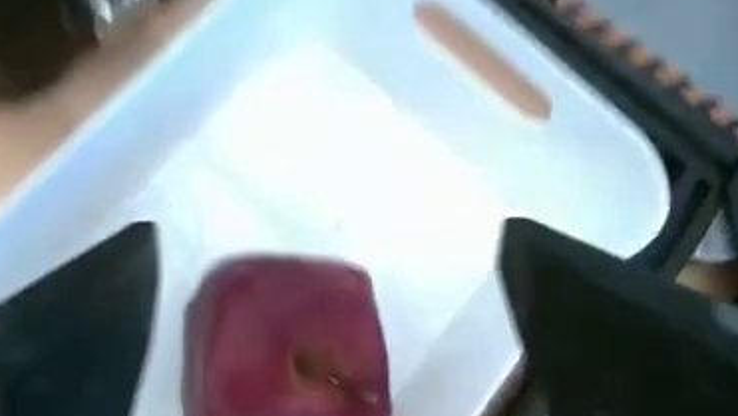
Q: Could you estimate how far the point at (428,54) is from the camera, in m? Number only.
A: 0.279
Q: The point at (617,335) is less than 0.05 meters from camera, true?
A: no
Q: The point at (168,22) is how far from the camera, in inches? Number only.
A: 10.4
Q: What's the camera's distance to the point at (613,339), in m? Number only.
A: 0.084
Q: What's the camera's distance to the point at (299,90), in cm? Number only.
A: 27.3
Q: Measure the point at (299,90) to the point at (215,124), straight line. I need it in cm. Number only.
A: 3.9
